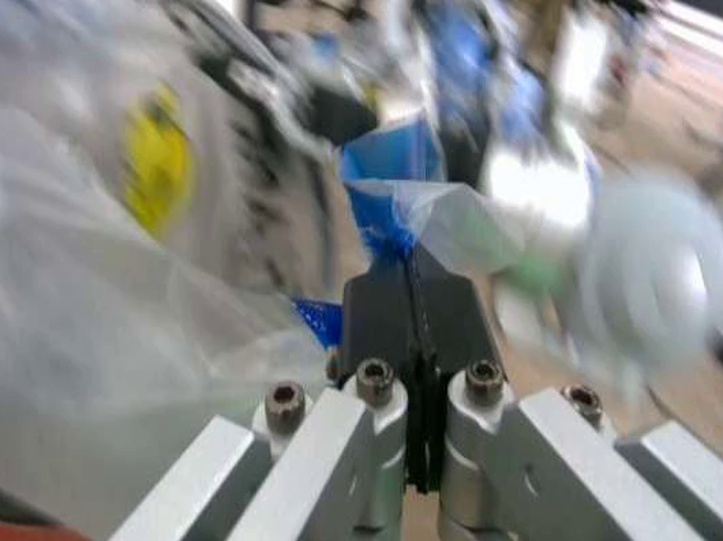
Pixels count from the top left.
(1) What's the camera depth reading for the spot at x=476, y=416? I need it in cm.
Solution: 8.6 centimetres
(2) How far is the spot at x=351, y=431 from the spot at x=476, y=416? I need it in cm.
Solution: 2.7 centimetres
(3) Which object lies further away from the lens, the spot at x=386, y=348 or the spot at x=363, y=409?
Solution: The spot at x=386, y=348
